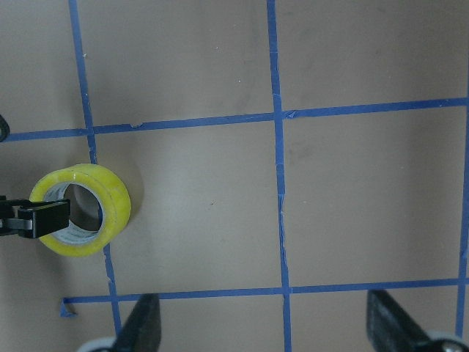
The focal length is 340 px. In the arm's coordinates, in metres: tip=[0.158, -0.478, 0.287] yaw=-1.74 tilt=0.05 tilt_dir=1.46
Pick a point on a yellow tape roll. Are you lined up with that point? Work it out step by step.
Yellow tape roll: pixel (74, 241)
Going straight down, the gripper lands at: (256, 194)
Offset right in the image ≈ -0.233 m
Offset up in the image ≈ -0.050 m
Image right, in the arm's axes = (cos(yaw), sin(yaw)) = (cos(-1.74), sin(-1.74)) = (-0.168, -0.986)
Image up, in the arm's axes = (-sin(yaw), cos(yaw)) = (0.986, -0.168)
Move = offset right * image right + offset up * image up = -0.233 * (-0.168, -0.986) + (-0.050) * (0.986, -0.168) = (-0.010, 0.238) m
New position = tip + move = (0.158, -0.478) + (-0.010, 0.238) = (0.148, -0.240) m
Length of the move = sqrt((-0.010)^2 + 0.238^2) = 0.238 m
Lined up (within 0.02 m)? 0.238 >= 0.02, so no
